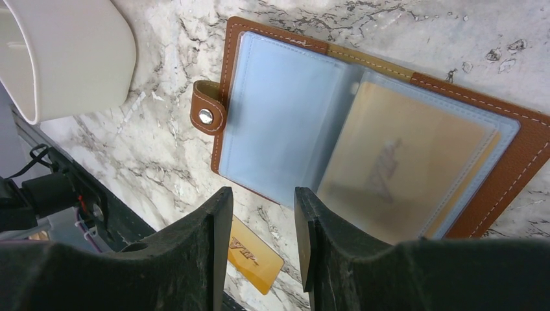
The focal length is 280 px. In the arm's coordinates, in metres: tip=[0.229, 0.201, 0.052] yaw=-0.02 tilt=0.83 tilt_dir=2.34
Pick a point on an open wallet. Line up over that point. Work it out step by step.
Open wallet: pixel (286, 124)
Going straight down, the gripper lands at: (291, 176)
Gap right in the picture ≈ -0.002 m
Gap up in the picture ≈ 0.033 m
Picture right, in the arm's axes = (cos(yaw), sin(yaw)) = (cos(-0.02), sin(-0.02)) = (1.000, -0.020)
Picture up, in the arm's axes = (-sin(yaw), cos(yaw)) = (0.020, 1.000)
Move = gap right × picture right + gap up × picture up = -0.002 × (1.000, -0.020) + 0.033 × (0.020, 1.000) = (-0.001, 0.033) m
Goal = tip + move = (0.229, 0.201) + (-0.001, 0.033) = (0.228, 0.234) m
Length of the move = √((-0.001)² + 0.033²) = 0.033 m
Lined up already (within 0.02 m)? 0.033 ≥ 0.02, so no
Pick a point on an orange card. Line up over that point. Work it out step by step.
Orange card: pixel (255, 258)
Going straight down, the gripper lands at: (291, 176)
Gap right in the picture ≈ -0.047 m
Gap up in the picture ≈ -0.092 m
Picture right, in the arm's axes = (cos(yaw), sin(yaw)) = (cos(-0.02), sin(-0.02)) = (1.000, -0.020)
Picture up, in the arm's axes = (-sin(yaw), cos(yaw)) = (0.020, 1.000)
Move = gap right × picture right + gap up × picture up = -0.047 × (1.000, -0.020) + (-0.092) × (0.020, 1.000) = (-0.049, -0.091) m
Goal = tip + move = (0.229, 0.201) + (-0.049, -0.091) = (0.180, 0.110) m
Length of the move = √((-0.049)² + (-0.091)²) = 0.103 m
Lined up already (within 0.02 m)? 0.103 ≥ 0.02, so no
